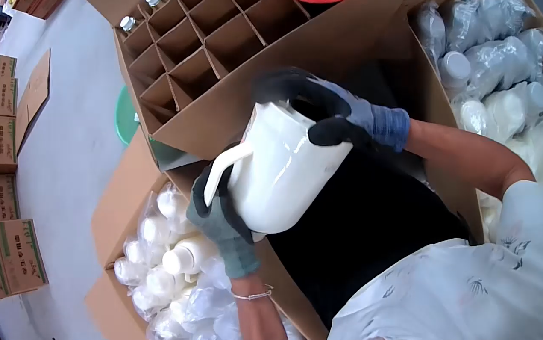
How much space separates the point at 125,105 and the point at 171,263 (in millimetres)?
745

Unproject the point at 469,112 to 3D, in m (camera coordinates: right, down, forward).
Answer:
(0.444, -0.127, 0.449)

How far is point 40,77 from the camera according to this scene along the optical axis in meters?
1.686

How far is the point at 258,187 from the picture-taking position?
0.303 m

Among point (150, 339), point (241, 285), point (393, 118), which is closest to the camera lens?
point (393, 118)

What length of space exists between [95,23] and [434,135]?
79.26 inches

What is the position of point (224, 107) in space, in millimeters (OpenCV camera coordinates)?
(-104, -140, 574)

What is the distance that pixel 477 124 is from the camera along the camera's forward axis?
0.433 meters

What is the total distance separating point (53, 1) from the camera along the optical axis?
1.652 meters

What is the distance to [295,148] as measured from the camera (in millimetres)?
278

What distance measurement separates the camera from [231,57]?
570mm

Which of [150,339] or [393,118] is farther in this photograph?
[150,339]

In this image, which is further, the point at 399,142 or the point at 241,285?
the point at 241,285

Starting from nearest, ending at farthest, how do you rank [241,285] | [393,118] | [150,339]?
[393,118], [241,285], [150,339]

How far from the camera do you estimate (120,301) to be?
2.653 feet

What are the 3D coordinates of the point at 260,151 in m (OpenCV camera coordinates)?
(-0.012, -0.020, 0.291)

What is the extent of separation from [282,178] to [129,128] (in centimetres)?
101.7

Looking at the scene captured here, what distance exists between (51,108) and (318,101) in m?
2.260

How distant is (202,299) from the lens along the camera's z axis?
0.669 m

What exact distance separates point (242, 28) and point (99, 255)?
3.236ft

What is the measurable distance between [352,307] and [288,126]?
31.5 centimetres

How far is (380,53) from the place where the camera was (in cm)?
62.4
